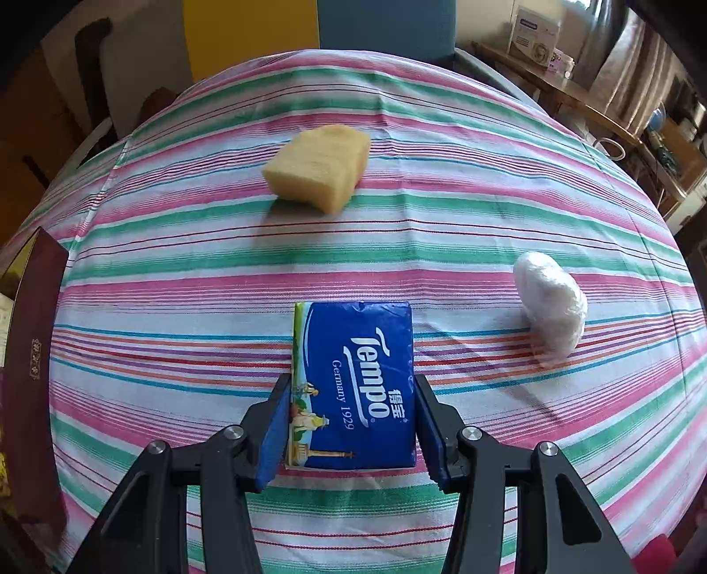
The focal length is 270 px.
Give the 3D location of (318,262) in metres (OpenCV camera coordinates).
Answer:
(-0.020, -0.028, 0.161)

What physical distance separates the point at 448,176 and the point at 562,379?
0.573 feet

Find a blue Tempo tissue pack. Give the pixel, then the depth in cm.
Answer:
(354, 345), 11.0 cm

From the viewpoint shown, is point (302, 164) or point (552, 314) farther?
point (302, 164)

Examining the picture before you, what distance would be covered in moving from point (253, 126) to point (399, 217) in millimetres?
189

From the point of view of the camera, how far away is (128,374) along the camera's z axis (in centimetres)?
12.8

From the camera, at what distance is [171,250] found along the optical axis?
166mm

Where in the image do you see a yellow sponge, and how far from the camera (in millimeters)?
[321,166], 150 millimeters

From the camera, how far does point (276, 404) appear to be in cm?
9.4

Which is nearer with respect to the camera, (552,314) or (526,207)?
(552,314)

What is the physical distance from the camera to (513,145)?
0.221m

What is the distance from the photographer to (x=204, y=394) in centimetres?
12.7

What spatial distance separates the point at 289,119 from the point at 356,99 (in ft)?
0.235

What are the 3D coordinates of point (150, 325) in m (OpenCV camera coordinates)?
(-0.131, 0.011, 0.142)

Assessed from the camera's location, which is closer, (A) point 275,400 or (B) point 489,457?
(B) point 489,457

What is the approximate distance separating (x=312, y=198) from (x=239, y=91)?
0.209 meters

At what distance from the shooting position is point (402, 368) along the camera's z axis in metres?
0.108

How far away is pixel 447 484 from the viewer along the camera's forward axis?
0.065 metres

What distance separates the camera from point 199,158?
21.0cm
